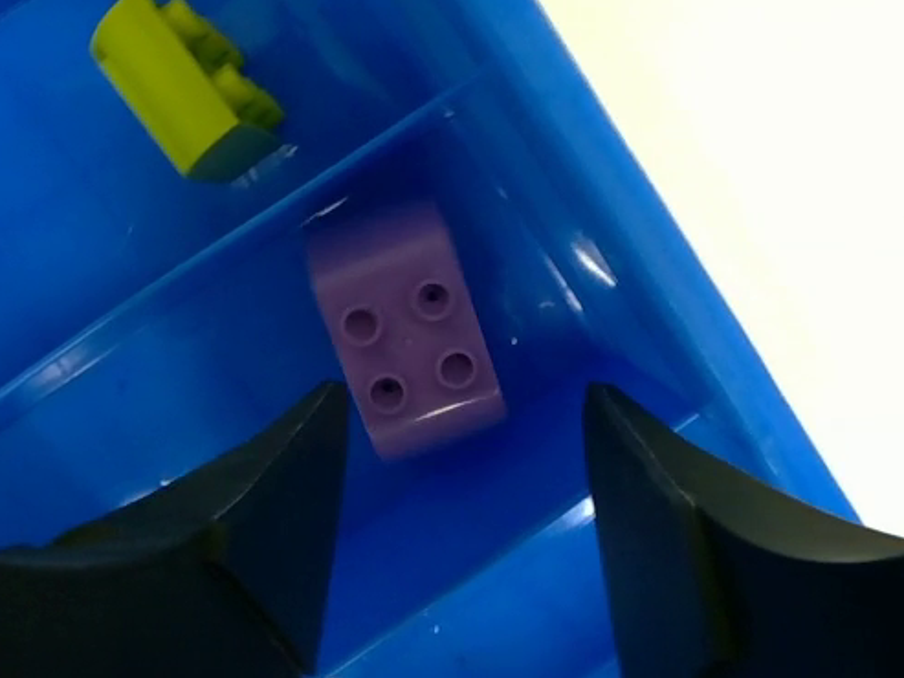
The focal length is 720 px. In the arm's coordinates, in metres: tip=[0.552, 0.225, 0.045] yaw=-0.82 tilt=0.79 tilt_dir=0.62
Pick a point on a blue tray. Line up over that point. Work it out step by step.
Blue tray: pixel (99, 317)
Where the gripper would land: (457, 387)
Gap right in the picture ~ -0.089 m
Gap up in the picture ~ 0.013 m
Picture right, in the arm's axes = (cos(yaw), sin(yaw)) = (cos(-0.82), sin(-0.82)) = (0.682, -0.731)
Picture up, in the arm's axes = (-sin(yaw), cos(yaw)) = (0.731, 0.682)
Move = gap right * picture right + gap up * picture up = -0.089 * (0.682, -0.731) + 0.013 * (0.731, 0.682) = (-0.051, 0.074) m
Target = tip + move = (0.552, 0.225) + (-0.051, 0.074) = (0.501, 0.299) m
Length of the move = sqrt((-0.051)**2 + 0.074**2) = 0.090 m
Already lined up (within 0.02 m)? 0.090 >= 0.02, so no
